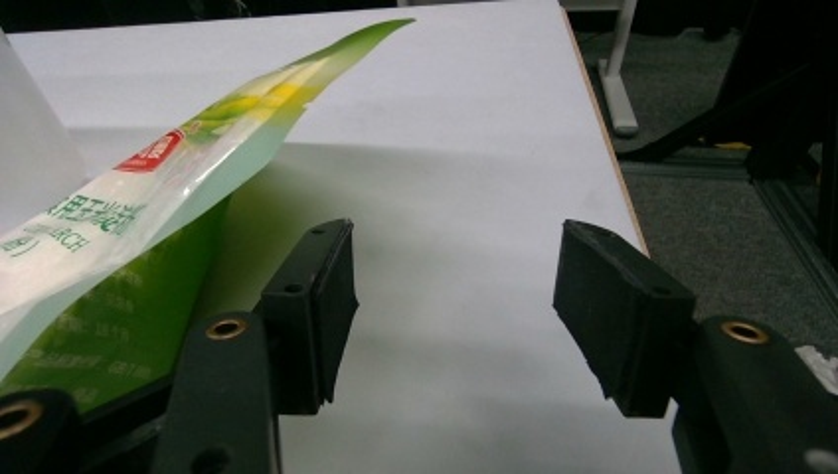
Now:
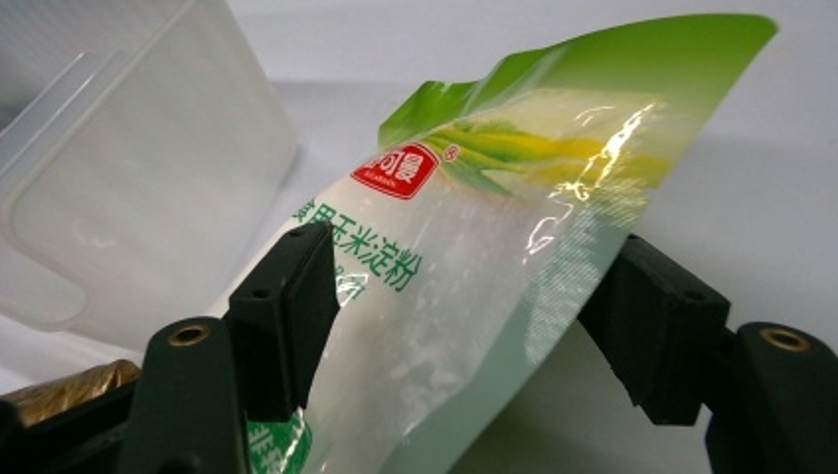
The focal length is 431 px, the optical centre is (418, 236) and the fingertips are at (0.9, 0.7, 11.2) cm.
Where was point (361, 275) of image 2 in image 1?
[90, 234]
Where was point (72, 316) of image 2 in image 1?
out of view
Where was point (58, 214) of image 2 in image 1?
out of view
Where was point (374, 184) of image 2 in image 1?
[130, 168]
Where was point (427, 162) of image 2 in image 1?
[175, 139]
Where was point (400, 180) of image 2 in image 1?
[151, 158]
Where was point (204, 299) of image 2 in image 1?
out of view
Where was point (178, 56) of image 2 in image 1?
out of view
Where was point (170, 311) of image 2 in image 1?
out of view
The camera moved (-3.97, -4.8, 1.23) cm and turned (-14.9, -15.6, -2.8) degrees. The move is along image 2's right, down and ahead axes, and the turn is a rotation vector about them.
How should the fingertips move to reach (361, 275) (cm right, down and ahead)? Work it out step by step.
Same point in image 1: (90, 234)
Lens distortion: small
Without the rotation = (90, 234) rotated by (14.9, 15.6, 2.8) degrees = (242, 116)
Disparity in y = 116 − 275 = -159 px
Pixels from centre = 116 − 236 = -120 px
Depth = (focal length × move down − pixels from centre × move ahead) / disparity = (431 × (-4.8) − (-120) × 1.23) / (-159) = (-2068.8 − (-147.6)) / (-159) = -1921.2 / (-159) = 12.1 cm
Right of the camera = (x − centre x) × depth / focal length = (361 − 418) × 12.1 / 431 = -1.6 cm
Down from the camera = (y − centre y) × depth / focal length = (275 − 236) × 12.1 / 431 = 1.1 cm
Offset = (right, down, depth) − fingertips = (-1.6, 1.1, 12.1) − (0.9, 0.7, 11.2) = (-2.5, 0.4, 0.9) cm
Between the fingers? maybe
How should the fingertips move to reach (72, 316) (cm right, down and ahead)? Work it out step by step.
Same point in image 1: out of view, so can't triangulate
Depth ≈ 14.1 cm
Right of the camera = (x − centre x) × depth / focal length = (72 − 418) × 14.1 / 431 = -11.3 cm
Down from the camera = (y − centre y) × depth / focal length = (316 − 236) × 14.1 / 431 = 2.6 cm
Offset = (right, down, depth) − fingertips = (-11.3, 2.6, 14.1) − (0.9, 0.7, 11.2) = (-12.2, 1.9, 2.9) cm
Between the fingers? no
